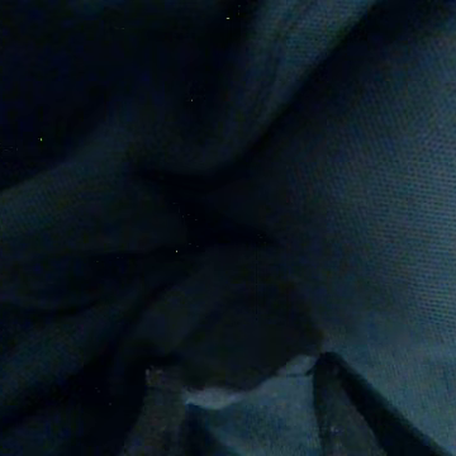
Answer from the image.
You point straight at the grey garment @ (430, 162) after moving 1.4 inches right and 2.0 inches up.
